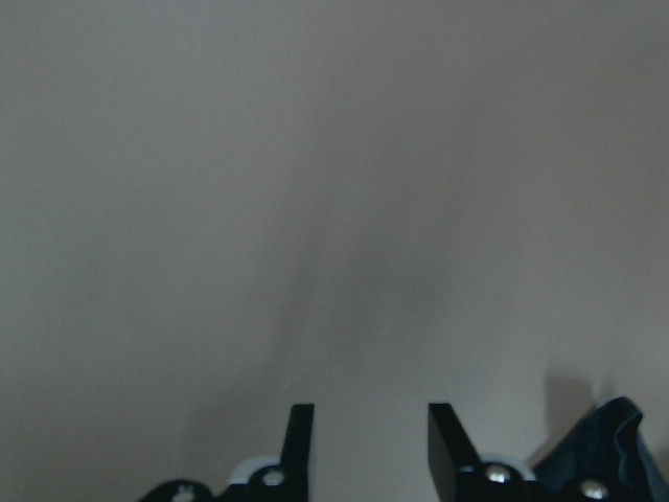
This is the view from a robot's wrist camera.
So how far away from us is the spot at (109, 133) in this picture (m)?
0.220 meters
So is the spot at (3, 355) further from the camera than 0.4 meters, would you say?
no
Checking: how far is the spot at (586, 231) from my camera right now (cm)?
31.1 centimeters
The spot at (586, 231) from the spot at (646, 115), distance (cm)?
11.0 centimeters
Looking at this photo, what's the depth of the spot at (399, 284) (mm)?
261 millimeters
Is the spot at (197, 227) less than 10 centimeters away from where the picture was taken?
no
